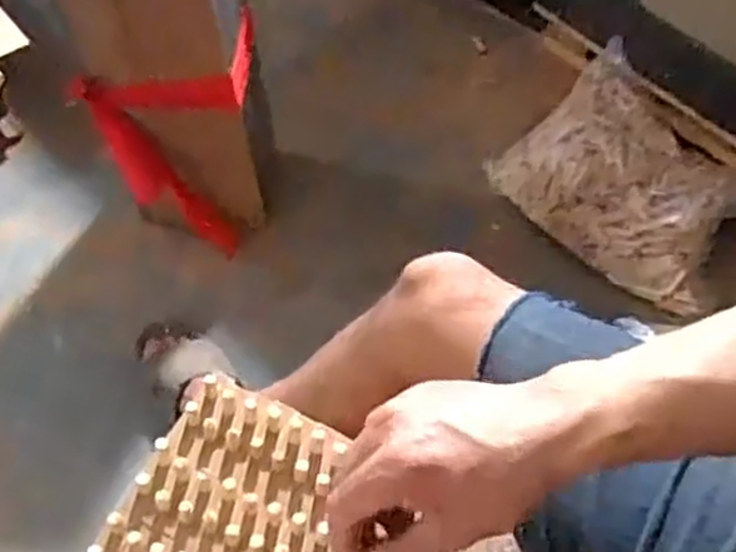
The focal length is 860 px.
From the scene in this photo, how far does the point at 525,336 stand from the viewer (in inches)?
25.02

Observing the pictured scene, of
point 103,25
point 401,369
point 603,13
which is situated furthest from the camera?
point 603,13

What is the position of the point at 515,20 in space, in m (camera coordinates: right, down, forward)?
(0.269, -0.469, 1.594)

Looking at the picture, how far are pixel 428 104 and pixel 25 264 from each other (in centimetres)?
70.4

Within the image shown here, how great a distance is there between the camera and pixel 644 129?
1.23m

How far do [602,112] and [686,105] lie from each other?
0.417 feet

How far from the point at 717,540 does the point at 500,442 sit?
0.17 meters

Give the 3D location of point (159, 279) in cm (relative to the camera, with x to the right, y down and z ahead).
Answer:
(-27.4, 0.5, 112.1)

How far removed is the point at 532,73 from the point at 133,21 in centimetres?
78.8

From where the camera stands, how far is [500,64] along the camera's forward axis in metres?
1.52

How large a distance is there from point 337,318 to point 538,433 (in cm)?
81.1

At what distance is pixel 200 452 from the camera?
1.697ft

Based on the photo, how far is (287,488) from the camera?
1.644 feet

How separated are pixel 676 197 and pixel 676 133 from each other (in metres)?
0.10

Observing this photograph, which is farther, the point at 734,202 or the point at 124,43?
the point at 734,202

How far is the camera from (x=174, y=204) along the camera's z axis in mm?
1132

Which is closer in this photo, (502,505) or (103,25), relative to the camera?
(502,505)

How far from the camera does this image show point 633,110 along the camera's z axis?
124.1cm

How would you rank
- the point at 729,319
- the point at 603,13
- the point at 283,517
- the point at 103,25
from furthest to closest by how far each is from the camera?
the point at 603,13
the point at 103,25
the point at 283,517
the point at 729,319

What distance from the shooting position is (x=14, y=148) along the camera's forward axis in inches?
50.71

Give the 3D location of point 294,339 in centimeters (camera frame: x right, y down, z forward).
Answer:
(-10.1, 8.8, 118.6)

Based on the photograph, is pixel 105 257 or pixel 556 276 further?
pixel 556 276

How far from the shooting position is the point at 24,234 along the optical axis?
1.23 meters
